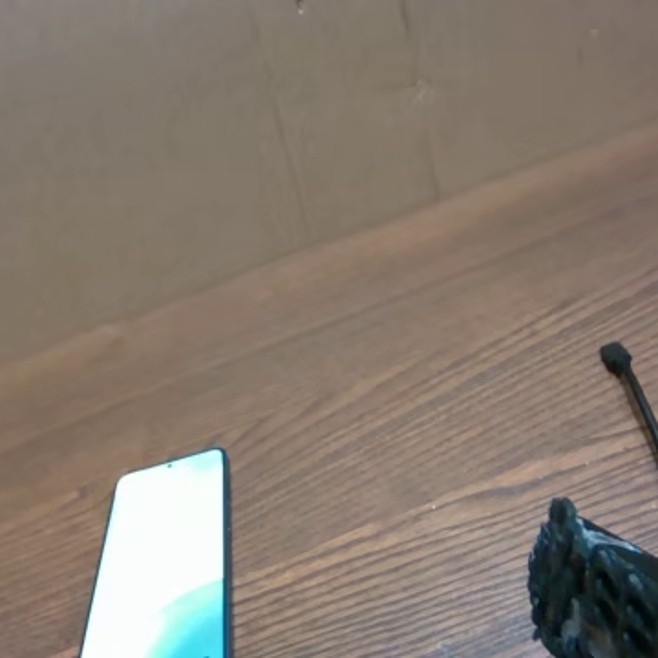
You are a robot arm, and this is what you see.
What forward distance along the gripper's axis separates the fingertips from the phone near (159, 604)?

13.4cm.

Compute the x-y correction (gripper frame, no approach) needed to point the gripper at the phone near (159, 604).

Left by 5.0cm, then down by 18.0cm.

